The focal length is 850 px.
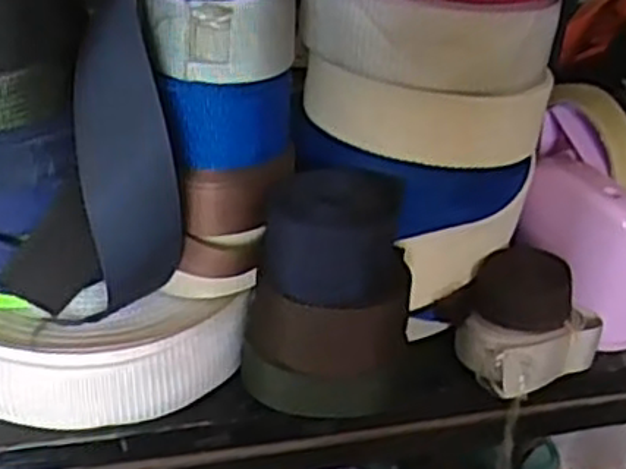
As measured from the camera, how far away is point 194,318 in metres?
0.402

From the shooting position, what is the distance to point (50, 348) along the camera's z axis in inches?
14.74

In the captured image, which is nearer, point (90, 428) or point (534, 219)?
point (90, 428)

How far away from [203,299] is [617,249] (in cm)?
21.7

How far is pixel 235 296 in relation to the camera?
0.411 m

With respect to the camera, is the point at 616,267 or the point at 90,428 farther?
the point at 616,267

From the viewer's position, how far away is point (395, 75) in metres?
0.401

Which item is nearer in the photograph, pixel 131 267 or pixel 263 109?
pixel 131 267

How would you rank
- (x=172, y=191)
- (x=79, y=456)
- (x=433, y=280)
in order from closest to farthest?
(x=172, y=191), (x=79, y=456), (x=433, y=280)

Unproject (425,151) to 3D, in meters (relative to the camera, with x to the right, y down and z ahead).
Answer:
(0.056, -0.041, 0.423)

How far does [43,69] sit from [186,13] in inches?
2.45

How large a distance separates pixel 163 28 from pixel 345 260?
0.415 feet

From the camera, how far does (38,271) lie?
0.355 m

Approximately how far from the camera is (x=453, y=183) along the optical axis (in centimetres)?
43.2

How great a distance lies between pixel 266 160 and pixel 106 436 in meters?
0.146

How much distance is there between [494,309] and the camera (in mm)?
448

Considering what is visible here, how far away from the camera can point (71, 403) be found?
385 mm

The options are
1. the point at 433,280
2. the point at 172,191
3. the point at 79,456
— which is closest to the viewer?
the point at 172,191

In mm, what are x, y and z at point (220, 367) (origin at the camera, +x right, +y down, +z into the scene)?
(-45, 64, 415)

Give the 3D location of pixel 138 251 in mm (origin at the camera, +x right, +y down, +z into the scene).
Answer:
(-72, 7, 356)

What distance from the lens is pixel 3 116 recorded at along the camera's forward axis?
0.344m

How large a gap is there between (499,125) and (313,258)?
0.125m

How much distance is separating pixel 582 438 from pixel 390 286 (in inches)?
11.65
